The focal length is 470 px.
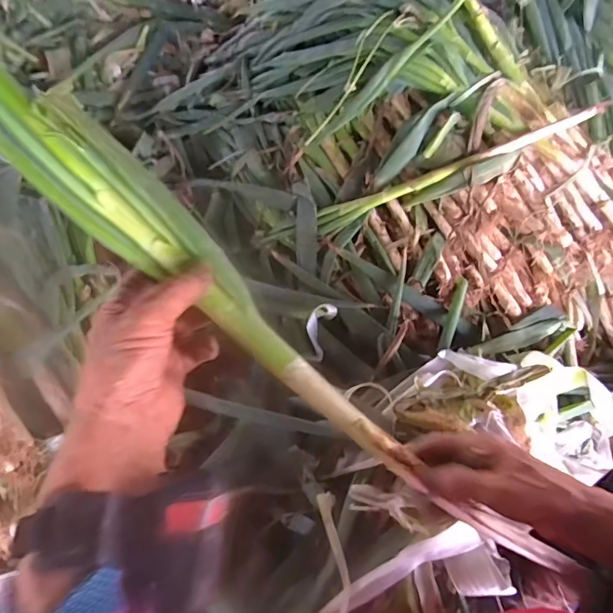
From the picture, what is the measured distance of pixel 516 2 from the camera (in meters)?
1.055

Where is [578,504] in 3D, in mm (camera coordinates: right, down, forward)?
(194, 141, 325)

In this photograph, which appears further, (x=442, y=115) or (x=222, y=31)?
(x=222, y=31)

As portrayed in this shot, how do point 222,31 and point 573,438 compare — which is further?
point 222,31

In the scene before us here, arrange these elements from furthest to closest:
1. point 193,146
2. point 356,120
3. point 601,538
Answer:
point 193,146
point 356,120
point 601,538

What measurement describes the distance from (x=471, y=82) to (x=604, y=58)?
382 mm

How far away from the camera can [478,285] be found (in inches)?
36.44

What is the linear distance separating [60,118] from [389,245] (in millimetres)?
734

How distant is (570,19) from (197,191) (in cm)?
95.0

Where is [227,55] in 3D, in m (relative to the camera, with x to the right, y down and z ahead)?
(-0.214, -0.685, 1.303)

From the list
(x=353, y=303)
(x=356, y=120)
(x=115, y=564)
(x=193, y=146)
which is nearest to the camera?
(x=115, y=564)

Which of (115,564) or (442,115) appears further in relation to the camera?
(442,115)

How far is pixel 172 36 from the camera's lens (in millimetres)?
1494

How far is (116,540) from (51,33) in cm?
162.3

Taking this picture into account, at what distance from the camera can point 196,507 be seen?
0.780 ft

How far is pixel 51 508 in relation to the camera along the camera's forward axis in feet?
0.743

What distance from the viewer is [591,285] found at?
97.7 cm

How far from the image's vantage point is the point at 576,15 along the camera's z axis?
1039 millimetres

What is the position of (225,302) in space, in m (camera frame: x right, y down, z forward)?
(-0.057, -0.002, 0.334)

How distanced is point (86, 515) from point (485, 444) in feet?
0.933

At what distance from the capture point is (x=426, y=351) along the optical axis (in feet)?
2.872

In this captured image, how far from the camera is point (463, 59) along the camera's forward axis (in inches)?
36.80

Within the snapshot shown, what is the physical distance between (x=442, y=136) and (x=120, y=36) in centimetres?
107.5
